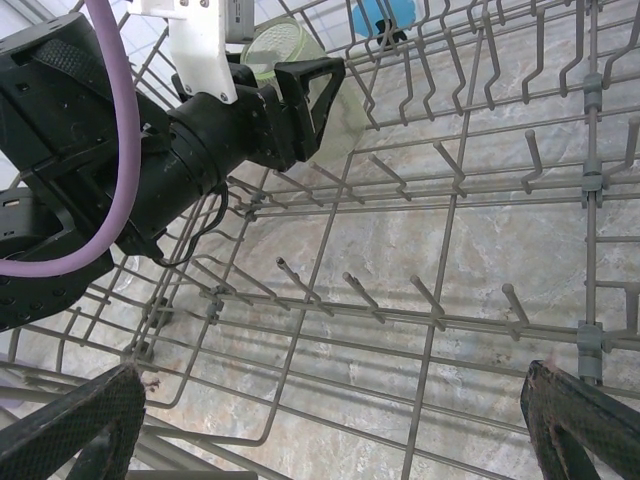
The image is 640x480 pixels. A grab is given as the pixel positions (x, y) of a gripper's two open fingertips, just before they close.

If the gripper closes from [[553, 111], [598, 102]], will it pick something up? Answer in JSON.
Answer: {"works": false, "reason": "misses"}

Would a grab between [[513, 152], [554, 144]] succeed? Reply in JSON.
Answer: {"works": true}

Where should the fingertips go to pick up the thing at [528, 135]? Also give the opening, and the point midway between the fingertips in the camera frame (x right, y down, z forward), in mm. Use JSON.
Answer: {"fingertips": [[515, 158], [553, 149]], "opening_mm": 28, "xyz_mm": [169, -70, 313]}

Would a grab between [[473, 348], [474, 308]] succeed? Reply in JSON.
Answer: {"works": true}

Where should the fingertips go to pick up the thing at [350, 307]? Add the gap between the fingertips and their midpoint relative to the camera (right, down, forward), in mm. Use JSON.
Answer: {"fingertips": [[410, 351], [430, 277]], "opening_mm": 60, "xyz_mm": [73, 55, 297]}

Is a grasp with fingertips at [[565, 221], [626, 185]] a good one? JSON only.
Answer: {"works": true}

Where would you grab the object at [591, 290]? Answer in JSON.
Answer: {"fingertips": [[563, 220], [622, 220]]}

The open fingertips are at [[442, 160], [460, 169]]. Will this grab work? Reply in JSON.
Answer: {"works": false, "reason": "too_narrow"}

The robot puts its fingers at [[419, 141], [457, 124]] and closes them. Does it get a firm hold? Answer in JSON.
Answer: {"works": false, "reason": "misses"}

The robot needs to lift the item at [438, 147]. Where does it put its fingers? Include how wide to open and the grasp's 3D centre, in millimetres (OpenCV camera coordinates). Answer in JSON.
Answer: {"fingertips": [[435, 173], [469, 157]], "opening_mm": 32, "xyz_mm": [115, -67, 351]}

